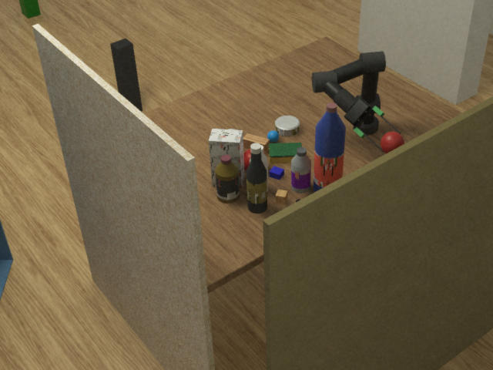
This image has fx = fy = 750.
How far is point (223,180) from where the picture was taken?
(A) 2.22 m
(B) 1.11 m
A
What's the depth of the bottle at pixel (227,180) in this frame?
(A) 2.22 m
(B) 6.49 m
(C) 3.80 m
A
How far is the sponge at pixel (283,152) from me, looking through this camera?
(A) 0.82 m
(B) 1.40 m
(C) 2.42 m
C
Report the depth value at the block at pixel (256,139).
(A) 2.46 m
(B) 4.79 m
A
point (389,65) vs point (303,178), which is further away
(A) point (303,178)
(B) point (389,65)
B
